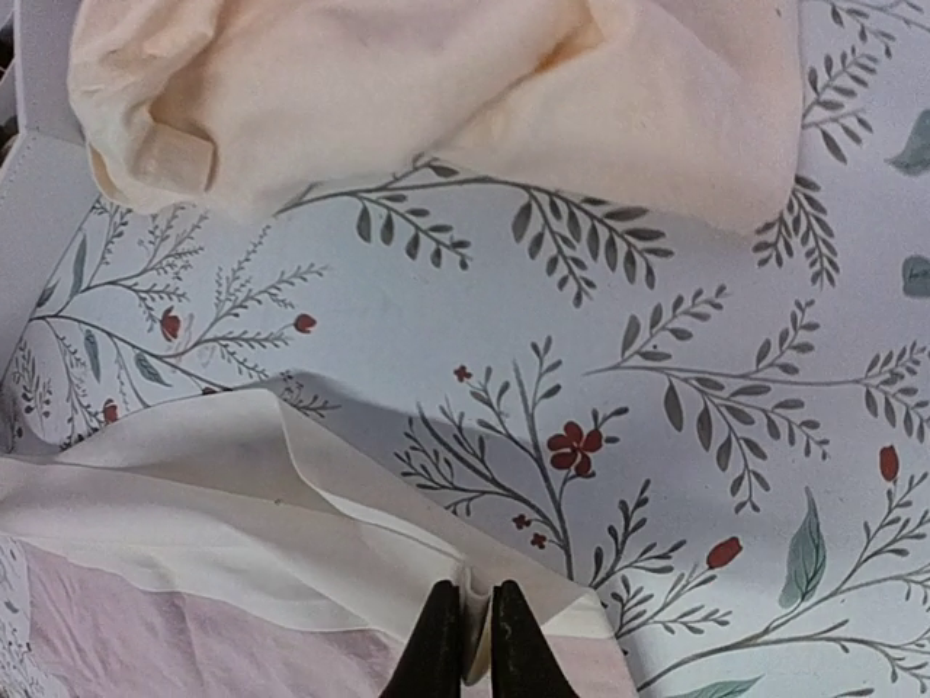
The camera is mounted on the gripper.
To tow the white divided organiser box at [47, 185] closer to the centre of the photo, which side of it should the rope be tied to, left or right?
Right
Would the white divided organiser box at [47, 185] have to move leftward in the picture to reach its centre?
No
